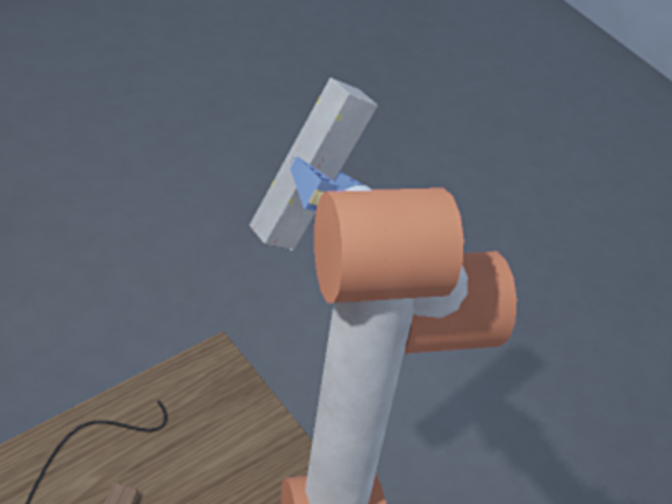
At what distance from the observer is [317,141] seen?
0.880 meters

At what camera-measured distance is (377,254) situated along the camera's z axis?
62.5cm

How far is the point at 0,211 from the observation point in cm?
238.1

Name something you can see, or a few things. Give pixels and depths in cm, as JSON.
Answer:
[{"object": "block", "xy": [120, 501], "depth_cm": 95.2}, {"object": "box", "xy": [321, 155], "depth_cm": 88.6}]

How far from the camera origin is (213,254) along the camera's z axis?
94.75 inches

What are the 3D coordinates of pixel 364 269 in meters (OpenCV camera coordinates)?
(0.022, 0.013, 0.625)

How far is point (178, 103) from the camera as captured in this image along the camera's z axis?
283.8 cm

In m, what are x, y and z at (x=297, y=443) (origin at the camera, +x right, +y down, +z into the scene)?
(-0.051, 0.255, 1.068)

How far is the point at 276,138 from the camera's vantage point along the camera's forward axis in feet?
9.188

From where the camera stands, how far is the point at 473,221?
2687mm

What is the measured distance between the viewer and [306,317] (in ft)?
7.570
